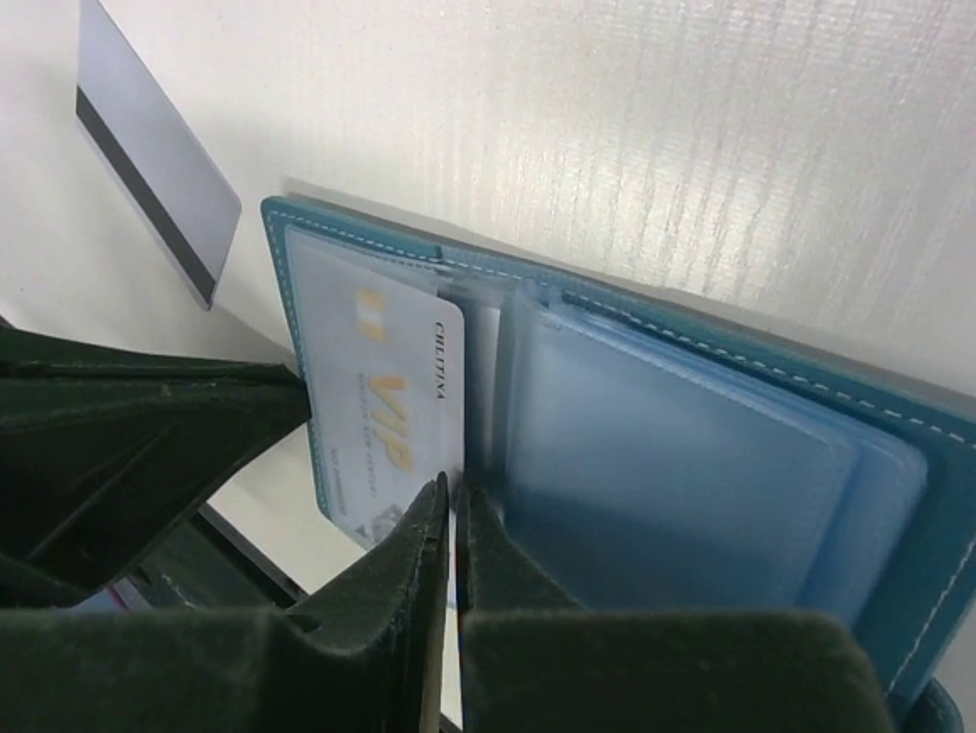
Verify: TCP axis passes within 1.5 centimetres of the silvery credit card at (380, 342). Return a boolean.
false
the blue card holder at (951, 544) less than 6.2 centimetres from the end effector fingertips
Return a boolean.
false
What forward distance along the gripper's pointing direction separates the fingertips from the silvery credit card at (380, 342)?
2.7 centimetres
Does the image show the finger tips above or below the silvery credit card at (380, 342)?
below
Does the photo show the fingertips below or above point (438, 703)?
above
